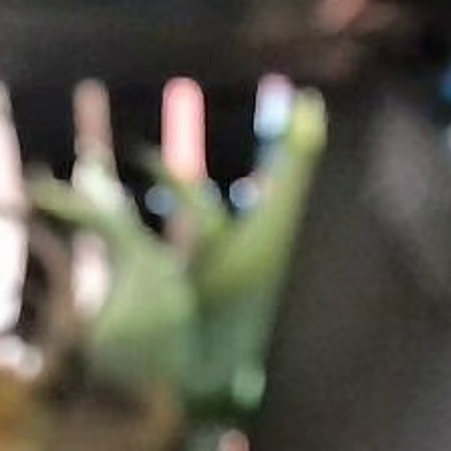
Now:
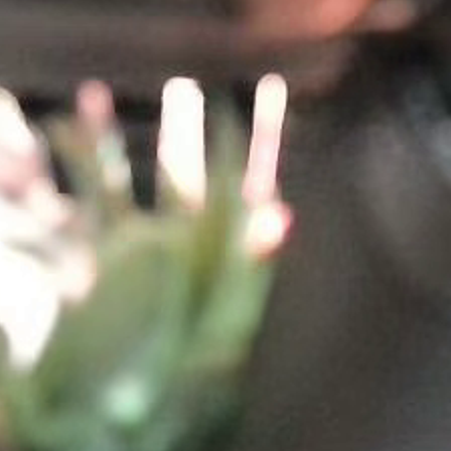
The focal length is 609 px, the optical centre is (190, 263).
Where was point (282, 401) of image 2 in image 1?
on the gripper
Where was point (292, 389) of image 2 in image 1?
on the gripper
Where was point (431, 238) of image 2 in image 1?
on the gripper
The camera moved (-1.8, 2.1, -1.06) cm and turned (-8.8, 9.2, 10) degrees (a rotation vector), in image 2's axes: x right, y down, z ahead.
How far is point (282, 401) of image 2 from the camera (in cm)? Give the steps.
Same point in image 1: it moves with the camera, so can't triangulate
Estimated depth ≈ 7.2 cm
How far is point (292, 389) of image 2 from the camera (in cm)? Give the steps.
Same point in image 1: it moves with the camera, so can't triangulate
Estimated depth ≈ 6.9 cm
